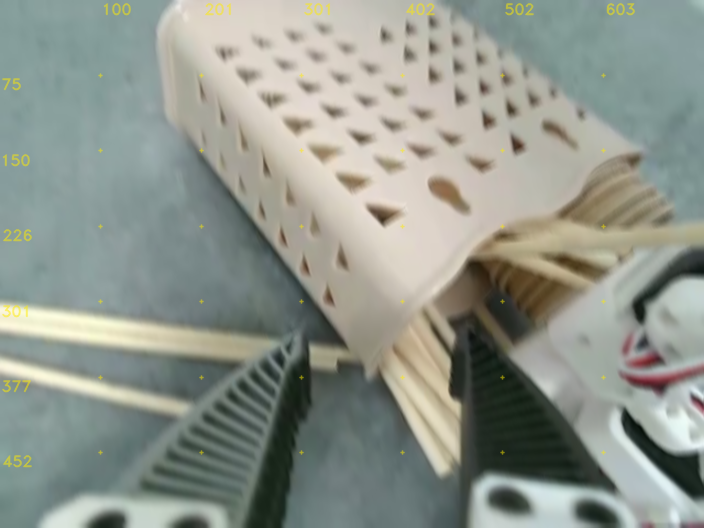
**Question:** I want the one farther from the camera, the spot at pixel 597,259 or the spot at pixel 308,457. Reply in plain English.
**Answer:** The spot at pixel 308,457 is the farther one.

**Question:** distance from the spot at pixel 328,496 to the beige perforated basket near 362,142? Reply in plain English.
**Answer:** Roughly 12.2 cm.

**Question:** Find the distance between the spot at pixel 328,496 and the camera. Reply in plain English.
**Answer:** Depth: 17.6 cm.

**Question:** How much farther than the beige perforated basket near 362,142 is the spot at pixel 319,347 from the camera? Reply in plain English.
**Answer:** Estimated 3.5 cm.

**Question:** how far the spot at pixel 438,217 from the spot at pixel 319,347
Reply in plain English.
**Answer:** Best guess: 7.5 cm.

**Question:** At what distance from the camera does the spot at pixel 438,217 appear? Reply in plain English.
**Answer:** Approximately 13.6 cm.

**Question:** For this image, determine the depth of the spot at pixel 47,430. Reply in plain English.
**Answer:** Approximately 15.9 cm.

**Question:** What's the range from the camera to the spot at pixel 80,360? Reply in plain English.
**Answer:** About 16.6 cm.

